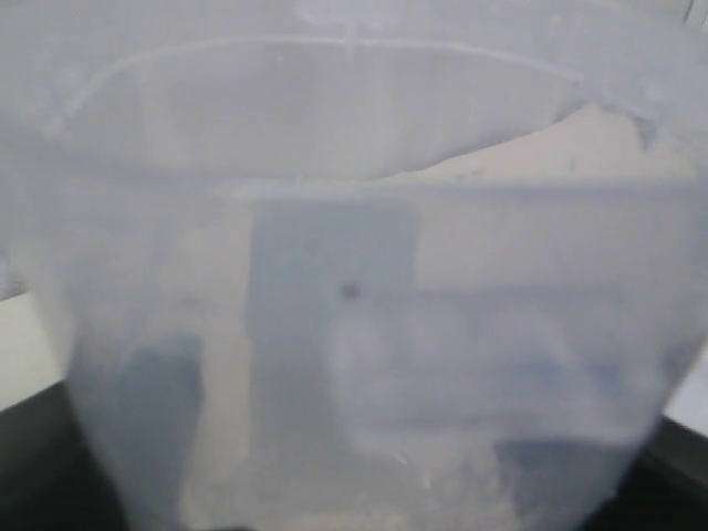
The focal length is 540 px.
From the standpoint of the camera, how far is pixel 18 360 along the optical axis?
302mm

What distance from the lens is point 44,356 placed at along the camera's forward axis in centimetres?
30.5

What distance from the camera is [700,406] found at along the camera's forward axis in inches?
11.31

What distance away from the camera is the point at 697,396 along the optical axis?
0.290 metres

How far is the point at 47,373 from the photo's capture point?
0.968ft

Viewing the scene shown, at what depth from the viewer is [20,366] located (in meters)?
0.299
